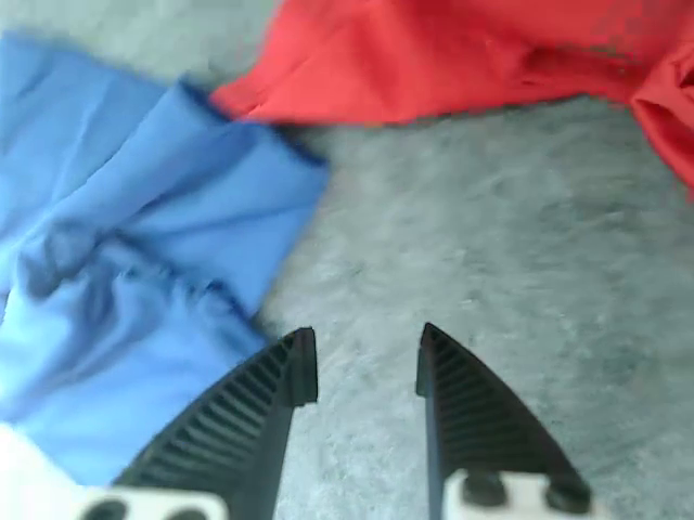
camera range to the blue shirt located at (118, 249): 9.2 inches.
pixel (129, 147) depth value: 8.2 inches.
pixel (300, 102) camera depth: 8.2 inches.
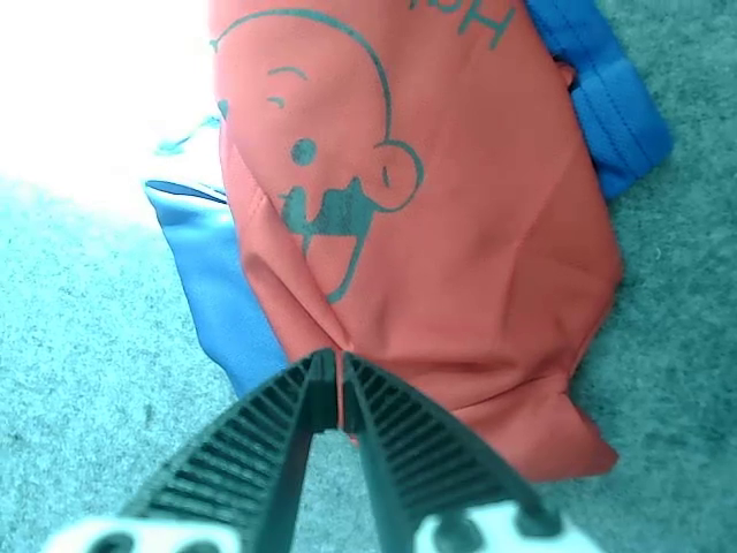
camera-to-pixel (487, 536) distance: 2.9 inches.
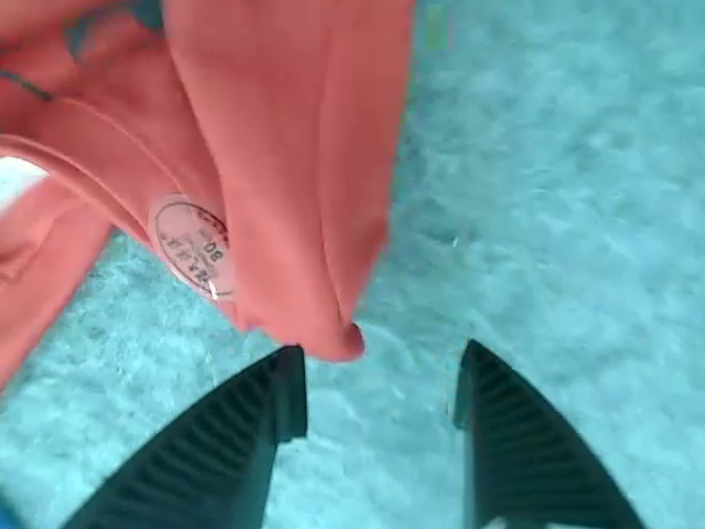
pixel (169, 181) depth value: 6.8 inches.
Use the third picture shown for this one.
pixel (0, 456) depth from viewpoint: 9.4 inches.
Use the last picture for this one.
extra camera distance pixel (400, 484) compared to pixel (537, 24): 2.2 inches.
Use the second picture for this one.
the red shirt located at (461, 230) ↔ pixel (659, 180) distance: 3.3 inches.
